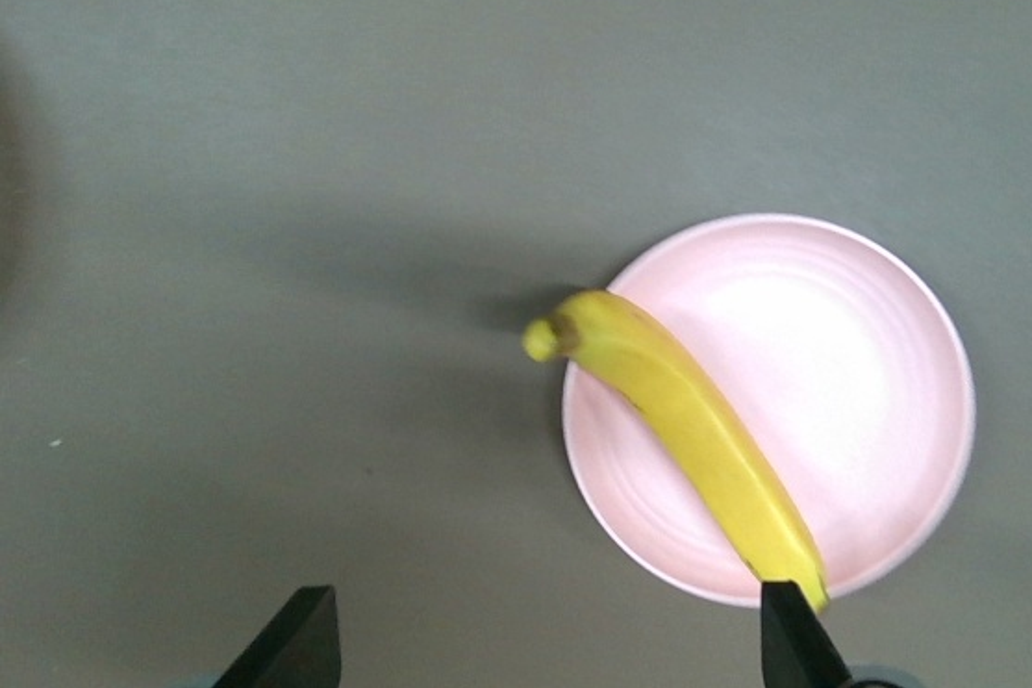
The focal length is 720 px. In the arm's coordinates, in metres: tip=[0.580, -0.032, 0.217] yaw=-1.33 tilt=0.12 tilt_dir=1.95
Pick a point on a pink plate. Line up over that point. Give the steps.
Pink plate: at (851, 351)
Spot straight below the gripper: (618, 399)
Error right in the picture: about 0.115 m
Error up in the picture: about 0.024 m
Picture right, in the arm's axes = (cos(yaw), sin(yaw)) = (cos(-1.33), sin(-1.33)) = (0.238, -0.971)
Picture up, in the arm's axes = (-sin(yaw), cos(yaw)) = (0.971, 0.238)
Move = error right * picture right + error up * picture up = 0.115 * (0.238, -0.971) + 0.024 * (0.971, 0.238) = (0.051, -0.106) m
New position = tip + move = (0.580, -0.032) + (0.051, -0.106) = (0.631, -0.138) m
Length of the move = sqrt(0.051^2 + (-0.106)^2) = 0.118 m
Lined up to begin with (within 0.02 m)? 0.118 >= 0.02, so no
